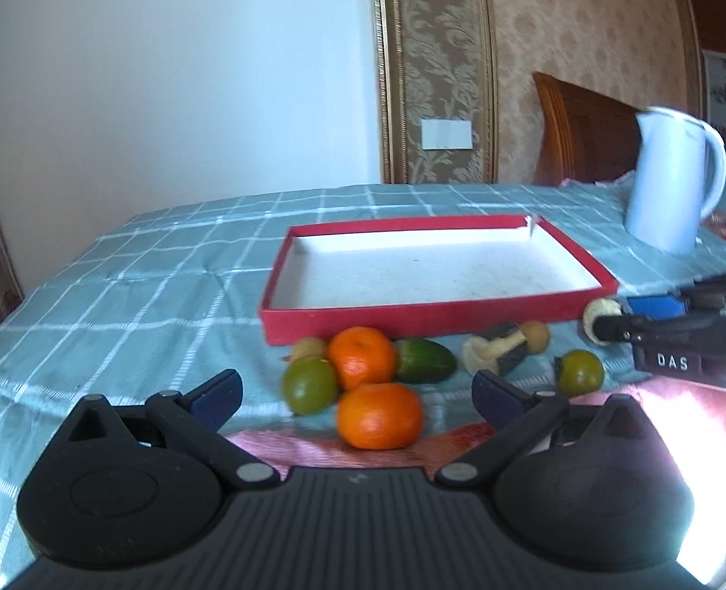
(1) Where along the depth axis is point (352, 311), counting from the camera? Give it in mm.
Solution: 245 mm
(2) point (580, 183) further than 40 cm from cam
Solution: Yes
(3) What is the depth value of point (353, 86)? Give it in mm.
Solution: 860 mm
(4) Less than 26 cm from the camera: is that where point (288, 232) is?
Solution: No
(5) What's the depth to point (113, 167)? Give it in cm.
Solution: 73.2 cm
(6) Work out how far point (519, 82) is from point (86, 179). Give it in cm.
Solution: 142.8 cm
